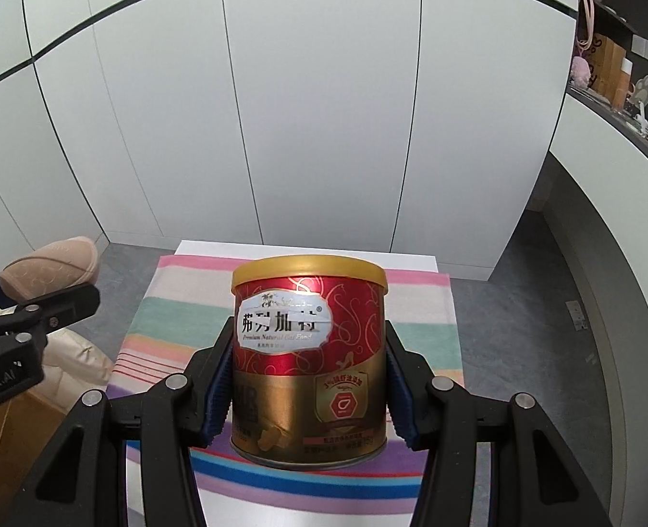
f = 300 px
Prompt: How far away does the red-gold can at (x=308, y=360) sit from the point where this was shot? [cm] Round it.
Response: Roughly 8 cm.

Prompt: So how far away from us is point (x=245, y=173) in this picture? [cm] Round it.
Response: Roughly 84 cm.

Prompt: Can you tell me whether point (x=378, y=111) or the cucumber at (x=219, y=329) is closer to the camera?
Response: No cucumber visible.

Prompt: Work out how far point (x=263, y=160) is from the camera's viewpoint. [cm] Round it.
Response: Roughly 80 cm.

